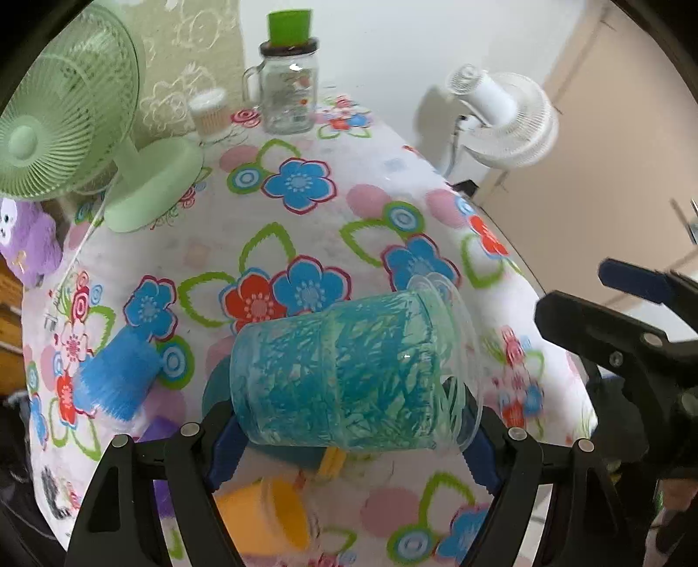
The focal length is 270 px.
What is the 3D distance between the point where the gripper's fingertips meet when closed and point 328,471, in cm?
8.1

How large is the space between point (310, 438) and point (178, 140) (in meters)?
0.422

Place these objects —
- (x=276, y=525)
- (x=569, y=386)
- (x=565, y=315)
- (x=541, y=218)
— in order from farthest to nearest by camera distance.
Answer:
(x=541, y=218) > (x=569, y=386) > (x=276, y=525) > (x=565, y=315)

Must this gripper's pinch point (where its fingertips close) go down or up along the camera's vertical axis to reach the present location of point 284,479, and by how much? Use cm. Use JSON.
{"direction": "down", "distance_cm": 11.6}

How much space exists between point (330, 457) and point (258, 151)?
358 millimetres

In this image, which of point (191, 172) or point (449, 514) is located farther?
point (191, 172)

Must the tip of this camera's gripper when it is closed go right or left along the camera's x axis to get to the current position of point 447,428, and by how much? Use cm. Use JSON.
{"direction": "right", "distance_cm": 3.0}

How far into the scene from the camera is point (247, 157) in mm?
298

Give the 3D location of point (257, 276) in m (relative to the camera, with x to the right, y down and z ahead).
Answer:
(-0.090, -0.026, 0.245)

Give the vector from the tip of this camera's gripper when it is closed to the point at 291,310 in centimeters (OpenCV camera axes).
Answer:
(-5.4, -2.9, 10.8)

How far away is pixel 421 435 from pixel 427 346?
29 mm

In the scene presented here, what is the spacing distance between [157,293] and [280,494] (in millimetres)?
227

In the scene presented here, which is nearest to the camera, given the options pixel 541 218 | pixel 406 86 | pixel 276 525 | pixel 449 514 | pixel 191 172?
pixel 276 525

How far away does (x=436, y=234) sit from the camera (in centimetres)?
28.3

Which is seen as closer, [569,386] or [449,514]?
[449,514]

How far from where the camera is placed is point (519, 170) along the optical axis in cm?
92.1

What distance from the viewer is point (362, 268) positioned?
25.9 centimetres

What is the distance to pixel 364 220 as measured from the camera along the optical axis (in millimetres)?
278

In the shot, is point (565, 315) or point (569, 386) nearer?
point (565, 315)

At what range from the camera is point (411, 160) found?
1.058ft

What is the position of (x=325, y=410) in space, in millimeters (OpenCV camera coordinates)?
(-8, 33, 77)

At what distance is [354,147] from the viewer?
12.58 inches

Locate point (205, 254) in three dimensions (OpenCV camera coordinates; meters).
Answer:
(-0.152, -0.051, 0.247)

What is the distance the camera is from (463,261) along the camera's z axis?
0.275 metres

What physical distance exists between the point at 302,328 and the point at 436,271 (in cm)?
21.0

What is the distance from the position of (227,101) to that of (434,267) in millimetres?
360

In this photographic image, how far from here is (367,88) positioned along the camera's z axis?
1.439 ft
